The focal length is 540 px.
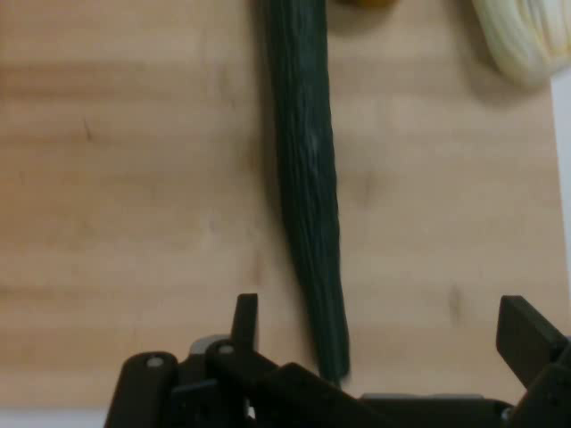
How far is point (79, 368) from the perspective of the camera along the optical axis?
13.00 inches

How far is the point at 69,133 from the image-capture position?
0.344 metres

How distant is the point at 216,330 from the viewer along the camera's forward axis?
0.332 metres

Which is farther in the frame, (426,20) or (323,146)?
(426,20)

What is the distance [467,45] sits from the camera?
34.9 centimetres

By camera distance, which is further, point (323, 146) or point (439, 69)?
point (439, 69)

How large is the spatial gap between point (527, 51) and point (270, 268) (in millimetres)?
201

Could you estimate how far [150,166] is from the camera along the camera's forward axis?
342 millimetres

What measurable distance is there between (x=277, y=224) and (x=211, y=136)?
0.070 meters

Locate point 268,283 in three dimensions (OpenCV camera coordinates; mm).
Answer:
(-11, 44, 335)

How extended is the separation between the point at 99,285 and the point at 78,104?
0.116 metres

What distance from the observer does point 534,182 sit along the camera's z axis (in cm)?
34.1

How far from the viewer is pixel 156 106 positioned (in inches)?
13.62

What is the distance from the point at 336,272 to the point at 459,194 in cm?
9.3

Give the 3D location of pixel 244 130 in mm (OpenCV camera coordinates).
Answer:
(-26, -53, 344)

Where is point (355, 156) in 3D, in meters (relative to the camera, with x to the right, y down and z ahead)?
(0.044, -0.036, 0.342)

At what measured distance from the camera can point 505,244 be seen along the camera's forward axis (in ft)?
1.105

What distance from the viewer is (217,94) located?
34.7 cm

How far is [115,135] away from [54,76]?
0.181 ft
